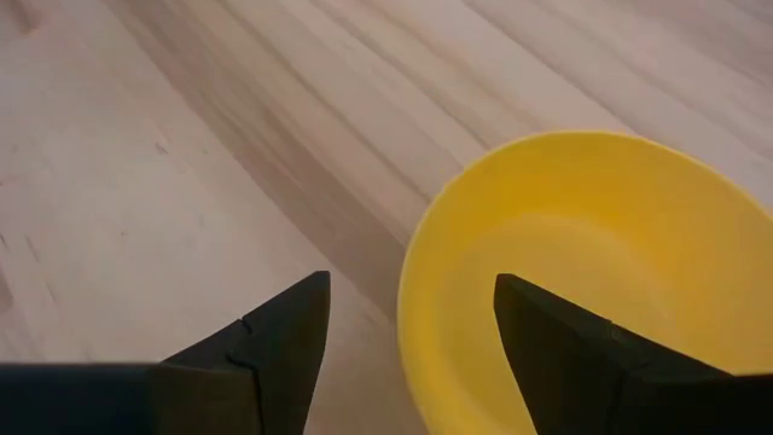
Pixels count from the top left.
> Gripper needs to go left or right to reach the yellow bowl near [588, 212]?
right
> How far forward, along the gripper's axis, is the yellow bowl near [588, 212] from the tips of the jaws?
2.1 inches
